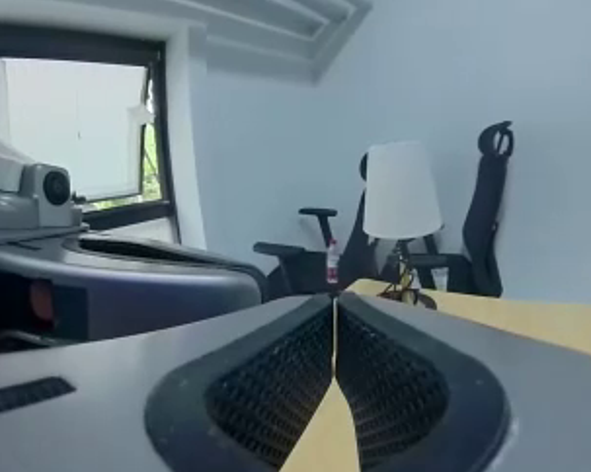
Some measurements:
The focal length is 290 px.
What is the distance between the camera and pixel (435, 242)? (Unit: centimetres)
166.2 cm
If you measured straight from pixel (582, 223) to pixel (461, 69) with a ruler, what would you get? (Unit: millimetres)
1034 mm
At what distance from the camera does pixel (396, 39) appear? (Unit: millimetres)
1411 mm
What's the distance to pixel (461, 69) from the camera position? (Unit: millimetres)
1238 mm
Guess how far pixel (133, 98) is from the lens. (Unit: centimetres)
145.2 cm
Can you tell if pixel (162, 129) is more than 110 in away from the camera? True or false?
false
